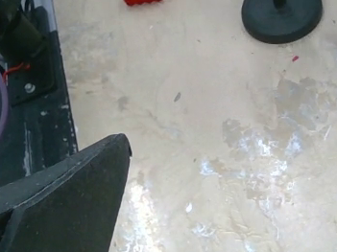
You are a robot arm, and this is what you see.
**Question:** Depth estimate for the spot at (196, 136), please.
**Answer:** Approx. 50.1 cm.

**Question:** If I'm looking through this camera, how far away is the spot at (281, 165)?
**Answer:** Approx. 43.9 cm.

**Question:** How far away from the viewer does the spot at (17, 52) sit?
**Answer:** Approx. 64.6 cm.

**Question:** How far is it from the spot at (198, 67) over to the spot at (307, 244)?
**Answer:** Approx. 26.9 cm.

